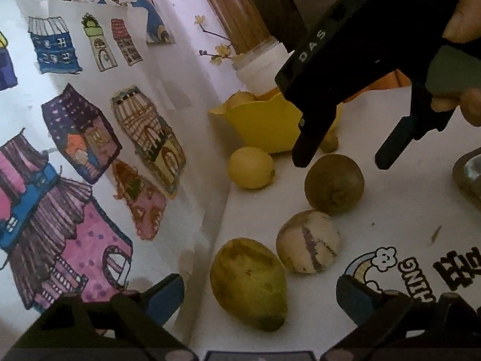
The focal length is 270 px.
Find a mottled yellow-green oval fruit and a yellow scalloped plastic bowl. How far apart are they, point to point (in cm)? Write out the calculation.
Mottled yellow-green oval fruit: pixel (247, 276), depth ≈ 16.6 cm
Yellow scalloped plastic bowl: pixel (266, 124), depth ≈ 35.0 cm
Offset across the image ≈ 15.5 cm
Depth offset = 35.0 - 16.6 = 18.4 cm
Straight-line distance = sqrt(offset across the image^2 + depth offset^2) = sqrt(15.5^2 + 18.4^2) = 24.1 cm
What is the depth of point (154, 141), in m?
0.229
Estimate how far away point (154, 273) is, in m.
0.171
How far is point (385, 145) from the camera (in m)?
0.203
